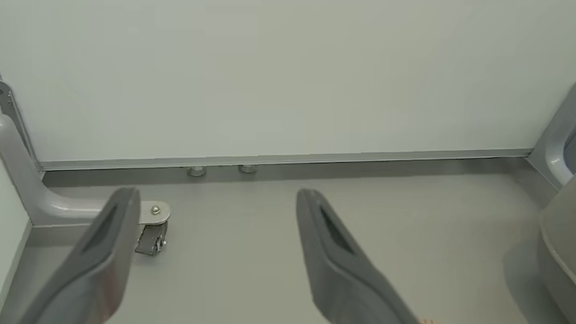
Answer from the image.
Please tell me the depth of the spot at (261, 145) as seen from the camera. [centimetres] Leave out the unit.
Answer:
69.2
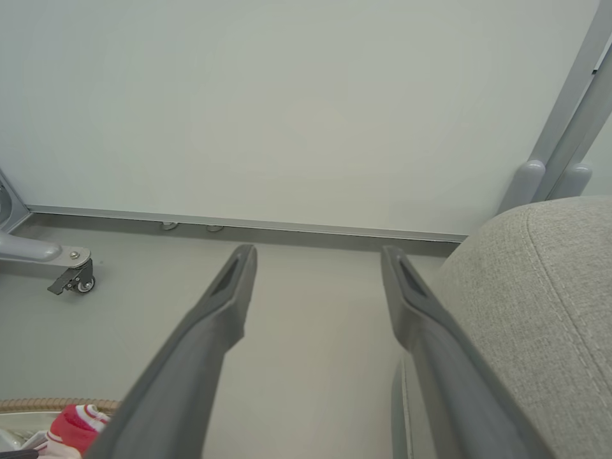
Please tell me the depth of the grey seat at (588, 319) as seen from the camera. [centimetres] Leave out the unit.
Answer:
15.4
